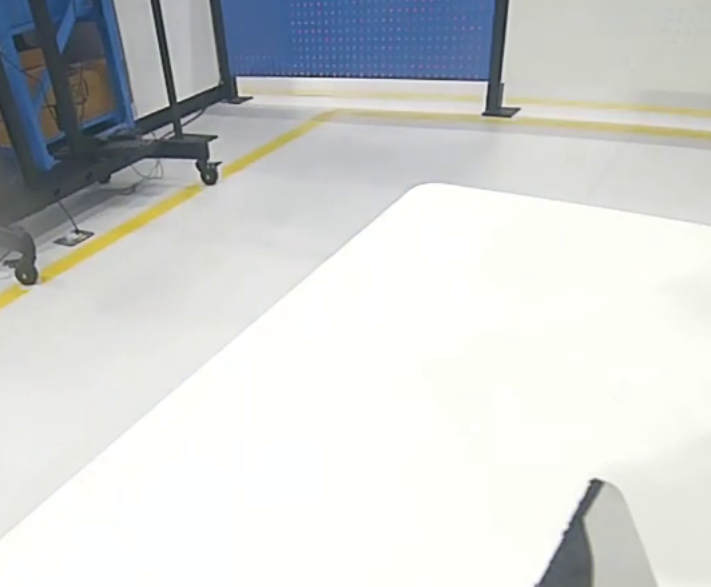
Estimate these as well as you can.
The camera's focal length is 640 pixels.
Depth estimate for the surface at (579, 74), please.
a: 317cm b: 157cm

a

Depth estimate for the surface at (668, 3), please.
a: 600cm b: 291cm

b

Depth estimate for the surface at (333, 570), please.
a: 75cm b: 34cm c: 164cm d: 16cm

b

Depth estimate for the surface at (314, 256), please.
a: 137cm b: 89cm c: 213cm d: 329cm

c

